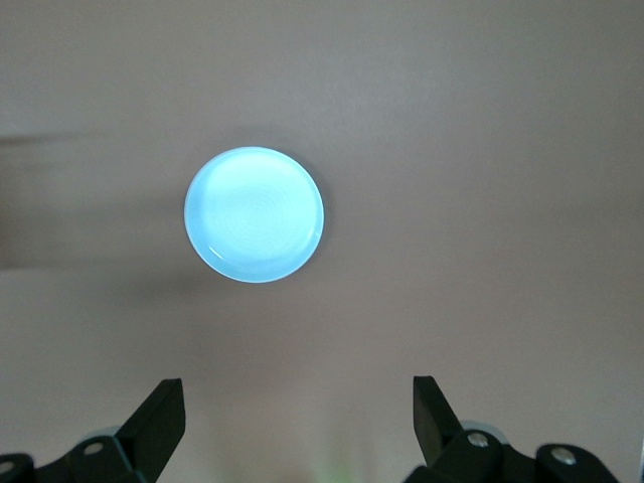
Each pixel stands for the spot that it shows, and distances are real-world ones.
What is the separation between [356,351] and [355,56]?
0.420 m

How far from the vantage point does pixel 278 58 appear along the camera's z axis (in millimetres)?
490

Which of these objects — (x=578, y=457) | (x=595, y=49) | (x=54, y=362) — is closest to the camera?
(x=578, y=457)

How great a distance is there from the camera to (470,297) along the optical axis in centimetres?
59.8

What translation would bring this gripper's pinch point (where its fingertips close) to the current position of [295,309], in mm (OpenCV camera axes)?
(-32, 38, 413)

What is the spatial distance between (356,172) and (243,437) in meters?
0.453

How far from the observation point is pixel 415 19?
1.617 ft

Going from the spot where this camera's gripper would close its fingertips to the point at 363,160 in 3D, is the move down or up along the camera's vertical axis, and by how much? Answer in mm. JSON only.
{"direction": "up", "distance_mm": 172}

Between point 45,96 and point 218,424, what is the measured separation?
1.699 ft

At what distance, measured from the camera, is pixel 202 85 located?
48.9 centimetres

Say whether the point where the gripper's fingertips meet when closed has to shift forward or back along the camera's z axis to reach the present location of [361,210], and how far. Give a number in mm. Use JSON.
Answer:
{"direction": "forward", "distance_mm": 385}

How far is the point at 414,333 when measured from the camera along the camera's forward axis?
1.981 feet

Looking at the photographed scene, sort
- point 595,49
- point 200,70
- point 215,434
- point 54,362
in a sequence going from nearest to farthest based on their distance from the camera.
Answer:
point 200,70, point 595,49, point 54,362, point 215,434

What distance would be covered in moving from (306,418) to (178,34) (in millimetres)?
577

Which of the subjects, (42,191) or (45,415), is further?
(45,415)

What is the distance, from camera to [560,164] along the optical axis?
1.832 feet

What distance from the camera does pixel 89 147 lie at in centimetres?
49.4

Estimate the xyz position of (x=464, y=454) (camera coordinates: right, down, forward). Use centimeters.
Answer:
(3.6, 5.4, 9.8)

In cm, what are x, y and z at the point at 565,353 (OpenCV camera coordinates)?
(39.9, 18.3, 64.0)

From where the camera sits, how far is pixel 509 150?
21.51 inches

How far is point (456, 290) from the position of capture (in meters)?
0.592

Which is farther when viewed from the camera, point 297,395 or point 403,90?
point 297,395

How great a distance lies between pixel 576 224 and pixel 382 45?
39.0 centimetres

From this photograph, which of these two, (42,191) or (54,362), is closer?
(42,191)

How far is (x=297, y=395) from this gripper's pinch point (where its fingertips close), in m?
0.485

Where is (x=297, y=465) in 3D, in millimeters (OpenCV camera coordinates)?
(-45, 371, 645)

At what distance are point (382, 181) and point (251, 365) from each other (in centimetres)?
33.7
